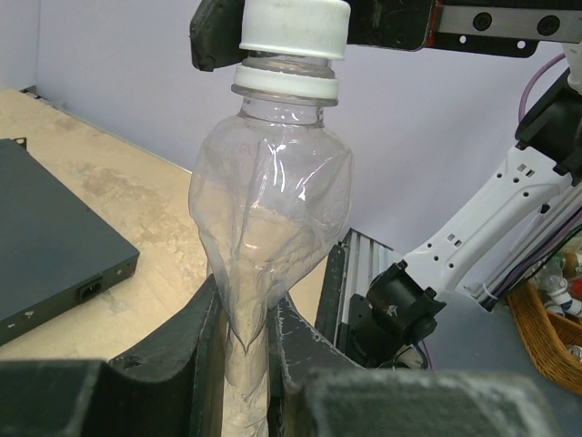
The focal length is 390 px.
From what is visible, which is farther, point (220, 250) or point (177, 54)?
point (177, 54)

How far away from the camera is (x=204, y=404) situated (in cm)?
7.6

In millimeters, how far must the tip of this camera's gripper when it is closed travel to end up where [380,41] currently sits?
109

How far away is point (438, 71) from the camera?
0.650 metres

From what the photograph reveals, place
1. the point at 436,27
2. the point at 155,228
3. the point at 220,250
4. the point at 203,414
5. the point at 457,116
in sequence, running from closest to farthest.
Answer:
the point at 203,414 < the point at 220,250 < the point at 436,27 < the point at 155,228 < the point at 457,116

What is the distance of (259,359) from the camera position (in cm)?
11.7

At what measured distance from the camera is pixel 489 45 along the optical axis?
14.7 cm

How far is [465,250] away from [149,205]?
47.3cm

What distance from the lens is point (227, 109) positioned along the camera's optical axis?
74.3 cm

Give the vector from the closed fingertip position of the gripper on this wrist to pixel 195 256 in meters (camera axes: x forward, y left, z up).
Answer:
(0.443, 0.129, -0.032)

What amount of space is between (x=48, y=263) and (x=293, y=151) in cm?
41.7

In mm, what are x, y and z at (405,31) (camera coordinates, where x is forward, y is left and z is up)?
(153, -44, 72)

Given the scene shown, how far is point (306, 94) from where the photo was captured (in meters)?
0.108

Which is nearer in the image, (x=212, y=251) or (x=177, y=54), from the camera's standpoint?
(x=212, y=251)

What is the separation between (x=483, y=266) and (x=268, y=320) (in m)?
0.805

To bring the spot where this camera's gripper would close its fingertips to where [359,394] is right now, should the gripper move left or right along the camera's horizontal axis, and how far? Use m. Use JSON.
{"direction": "right", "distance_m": 0.021}

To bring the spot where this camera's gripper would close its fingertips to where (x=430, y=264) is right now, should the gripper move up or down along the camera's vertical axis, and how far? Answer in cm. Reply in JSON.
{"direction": "down", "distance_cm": 3.0}

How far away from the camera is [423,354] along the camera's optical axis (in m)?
0.603

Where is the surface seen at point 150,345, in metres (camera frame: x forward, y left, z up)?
(0.081, 0.030, -0.027)

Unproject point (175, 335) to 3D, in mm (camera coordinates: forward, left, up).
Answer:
(88, 27, -27)

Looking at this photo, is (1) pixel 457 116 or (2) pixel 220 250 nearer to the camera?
(2) pixel 220 250

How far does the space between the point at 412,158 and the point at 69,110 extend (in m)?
0.714

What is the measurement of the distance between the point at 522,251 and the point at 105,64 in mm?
879

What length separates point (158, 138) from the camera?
2.637 ft

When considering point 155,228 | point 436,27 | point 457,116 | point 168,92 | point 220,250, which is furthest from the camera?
point 168,92

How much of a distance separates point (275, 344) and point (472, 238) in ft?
1.408

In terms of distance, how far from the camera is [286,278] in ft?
0.378
